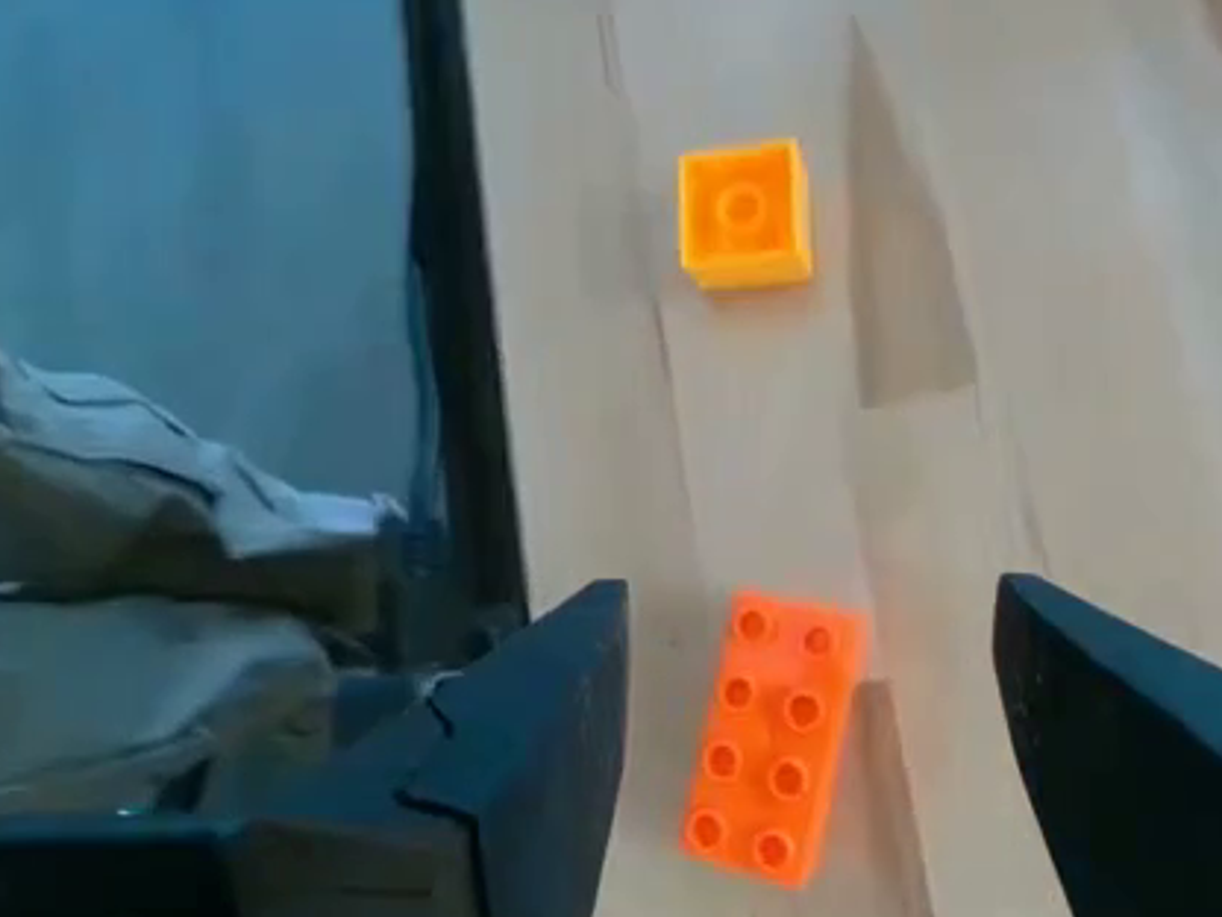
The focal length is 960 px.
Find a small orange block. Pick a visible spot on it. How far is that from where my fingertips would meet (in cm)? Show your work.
Where the fingertips would meet: pixel (821, 616), depth ≈ 10.9 cm
Small orange block: pixel (744, 216), depth ≈ 24.5 cm
Forward = object depth - fingertip depth = 24.5 - 10.9 = 13.6 cm
Right of the fingertips ≈ -0.7 cm
Down from the fingertips ≈ -7.9 cm
Straight-line distance = √(forward² + right² + down²) = √(13.6² + (-0.7)² + (-7.9)²) = 15.7 cm
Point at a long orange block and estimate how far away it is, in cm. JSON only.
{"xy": [771, 736], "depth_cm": 21.8}
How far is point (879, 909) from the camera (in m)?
0.225
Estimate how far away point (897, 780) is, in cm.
22.9
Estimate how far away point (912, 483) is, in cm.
24.2
